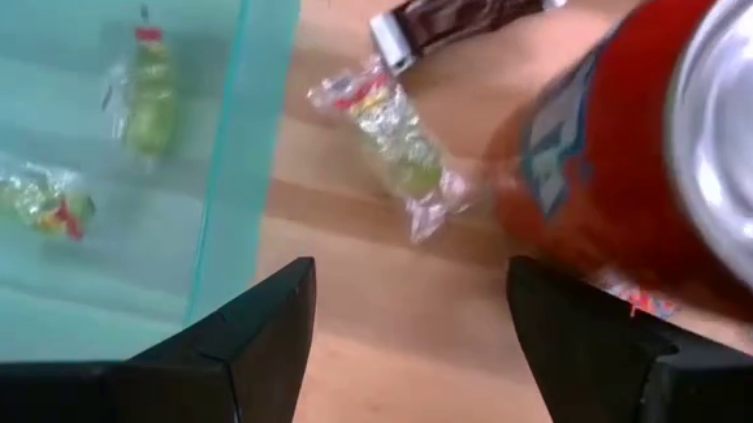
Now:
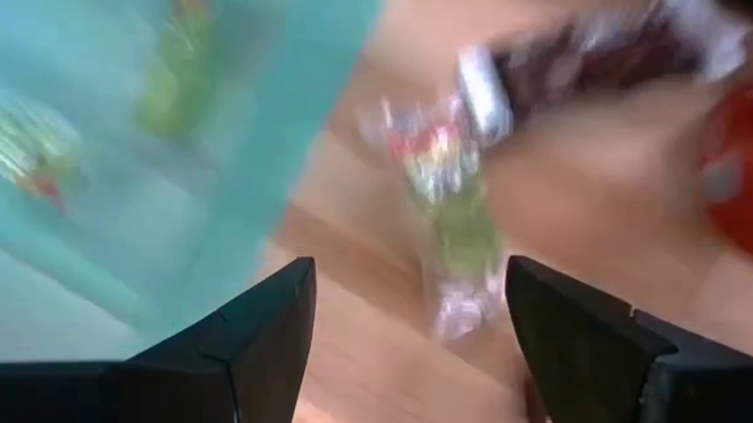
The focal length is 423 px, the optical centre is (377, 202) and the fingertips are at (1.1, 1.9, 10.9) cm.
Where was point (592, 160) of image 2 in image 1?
[482, 79]
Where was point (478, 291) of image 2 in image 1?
[437, 198]
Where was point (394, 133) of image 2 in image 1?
[338, 100]
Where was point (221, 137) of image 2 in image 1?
[202, 145]
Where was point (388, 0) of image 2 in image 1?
[303, 3]
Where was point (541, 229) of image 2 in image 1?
[468, 135]
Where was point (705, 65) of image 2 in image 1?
[546, 3]
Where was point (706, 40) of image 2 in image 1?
out of view
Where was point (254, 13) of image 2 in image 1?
[203, 41]
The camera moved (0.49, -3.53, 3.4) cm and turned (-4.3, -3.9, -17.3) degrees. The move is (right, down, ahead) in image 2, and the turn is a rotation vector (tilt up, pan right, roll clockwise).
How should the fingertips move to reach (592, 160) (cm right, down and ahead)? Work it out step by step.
In image 1: (482, 79)
Lens distortion: small
Corrected for the turn = (482, 79) rotated by (4.3, 3.9, 17.3) degrees = (554, 84)
Shift in y = 84 - 160 = -76 px
Pixels from centre = 84 - 202 = -118 px
Depth = (focal length * move down - pixels from centre * move ahead) / shift = (423 * (-3.53) - (-118) * 3.4) / (-76) = (-1493.19 - (-401.2)) / (-76) = -1091.99 / (-76) = 14.4 cm
Right of the camera = (x - centre x) * depth / focal length = (592 - 377) * 14.4 / 423 = 7.3 cm
Down from the camera = (y - centre y) * depth / focal length = (160 - 202) * 14.4 / 423 = -1.4 cm
From the fingertips = (right, down, depth) - fingertips = (7.3, -1.4, 14.4) - (1.1, 1.9, 10.9) = (6.2, -3.3, 3.5) cm
Would closing now pinch that exact spot? no
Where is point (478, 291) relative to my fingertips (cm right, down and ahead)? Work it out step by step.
In image 1: (437, 198)
Lens distortion: small
Corrected for the turn = (437, 198) rotated by (4.3, 3.9, 17.3) degrees = (470, 189)
Shift in y = 189 - 291 = -102 px
Pixels from centre = 189 - 202 = -13 px
Depth = (focal length * move down - pixels from centre * move ahead) / shift = (423 * (-3.53) - (-13) * 3.4) / (-102) = (-1493.19 - (-44.2)) / (-102) = -1448.99 / (-102) = 14.2 cm
Right of the camera = (x - centre x) * depth / focal length = (478 - 377) * 14.2 / 423 = 3.4 cm
Down from the camera = (y - centre y) * depth / focal length = (291 - 202) * 14.2 / 423 = 3.0 cm
From the fingertips = (right, down, depth) - fingertips = (3.4, 3.0, 14.2) - (1.1, 1.9, 10.9) = (2.3, 1.1, 3.3) cm
Would closing now pinch that exact spot? no
